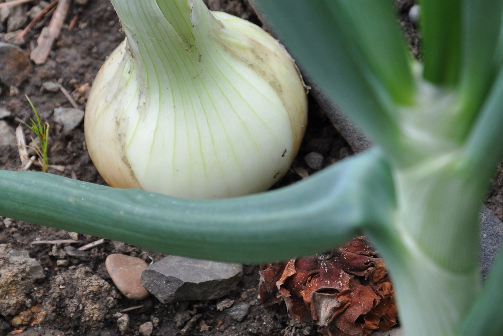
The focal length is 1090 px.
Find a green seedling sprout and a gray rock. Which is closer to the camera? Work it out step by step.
Green seedling sprout: at (39, 135), depth ≈ 43.1 cm
Gray rock: at (190, 279), depth ≈ 38.3 cm
Depths: 38.3 < 43.1
Closer to the camera: gray rock
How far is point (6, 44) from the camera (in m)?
0.471
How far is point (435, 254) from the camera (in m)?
0.244
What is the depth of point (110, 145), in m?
0.392
